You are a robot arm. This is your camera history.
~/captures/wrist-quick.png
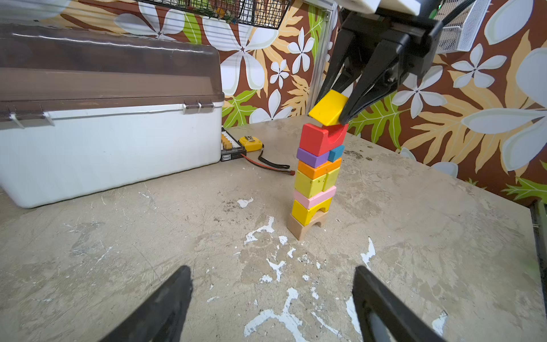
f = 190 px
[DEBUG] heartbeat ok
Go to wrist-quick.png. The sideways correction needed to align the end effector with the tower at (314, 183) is 5.6 centimetres right.
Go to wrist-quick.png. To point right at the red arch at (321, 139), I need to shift 5.9 centimetres right and 1.8 centimetres up.
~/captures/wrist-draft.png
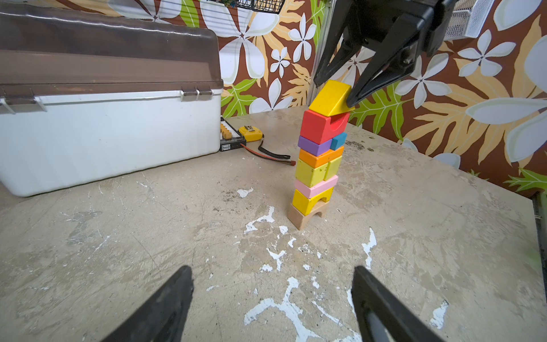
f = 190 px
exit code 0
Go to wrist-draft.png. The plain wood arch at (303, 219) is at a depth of 28.0 centimetres.
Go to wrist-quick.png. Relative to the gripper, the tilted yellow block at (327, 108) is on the right.
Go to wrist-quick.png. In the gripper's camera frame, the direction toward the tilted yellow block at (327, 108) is up.
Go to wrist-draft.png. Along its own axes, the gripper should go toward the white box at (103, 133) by 24.9 centimetres left and 0.4 centimetres up.
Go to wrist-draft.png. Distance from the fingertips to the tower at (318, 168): 16.7 centimetres.
